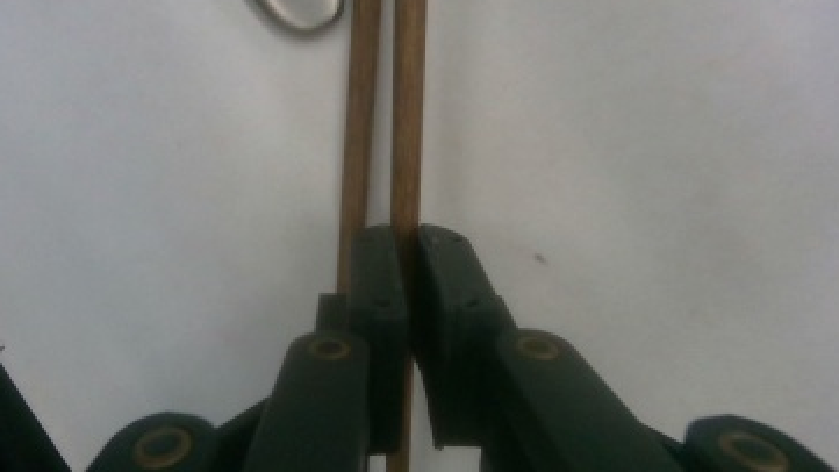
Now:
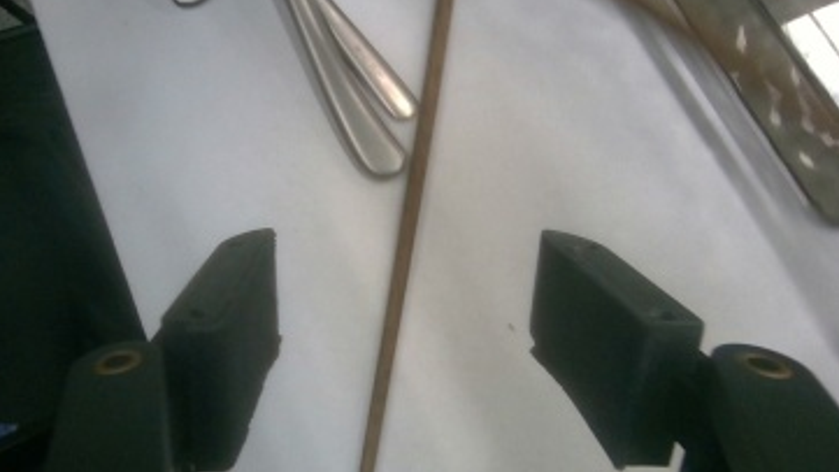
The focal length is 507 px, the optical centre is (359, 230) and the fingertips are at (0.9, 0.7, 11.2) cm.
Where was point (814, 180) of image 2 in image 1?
out of view
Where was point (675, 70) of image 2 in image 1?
out of view
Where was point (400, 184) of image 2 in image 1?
[342, 38]
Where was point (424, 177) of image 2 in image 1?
[379, 20]
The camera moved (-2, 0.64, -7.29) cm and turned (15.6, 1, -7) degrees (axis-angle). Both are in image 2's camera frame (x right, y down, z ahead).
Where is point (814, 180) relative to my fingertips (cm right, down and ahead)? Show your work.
Match in image 1: out of view, so can't triangulate
Depth ≈ 20.2 cm
Right of the camera ≈ 18.3 cm
Down from the camera ≈ -2.0 cm
Offset = (right, down, depth) - fingertips = (18.3, -2.0, 20.2) - (0.9, 0.7, 11.2) = (17.4, -2.7, 9.0) cm
Between the fingers? no
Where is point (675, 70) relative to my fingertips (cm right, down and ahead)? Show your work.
Match in image 1: out of view, so can't triangulate
Depth ≈ 21.8 cm
Right of the camera ≈ 13.7 cm
Down from the camera ≈ -7.0 cm
Offset = (right, down, depth) - fingertips = (13.7, -7.0, 21.8) - (0.9, 0.7, 11.2) = (12.8, -7.7, 10.6) cm
Between the fingers? no
